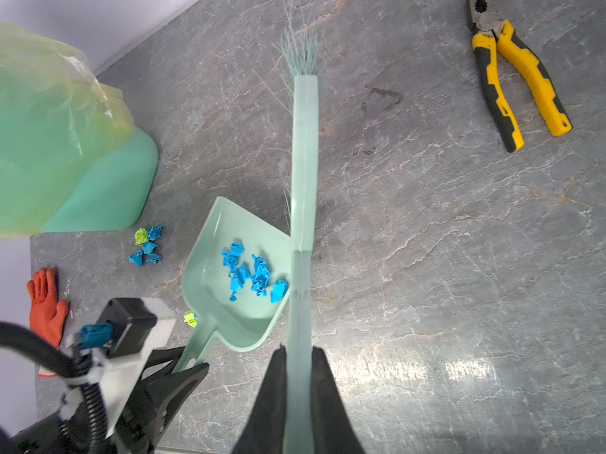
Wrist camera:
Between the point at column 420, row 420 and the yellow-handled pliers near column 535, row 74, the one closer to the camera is the yellow-handled pliers near column 535, row 74.
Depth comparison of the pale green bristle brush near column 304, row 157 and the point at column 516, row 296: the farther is the point at column 516, row 296.
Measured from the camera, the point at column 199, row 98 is 43.3 centimeters away.
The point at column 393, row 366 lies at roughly 30.6 centimeters from the camera.
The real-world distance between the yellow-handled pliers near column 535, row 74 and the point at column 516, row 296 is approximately 20.7 centimeters.
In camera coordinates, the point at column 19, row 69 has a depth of 27.4 centimeters.
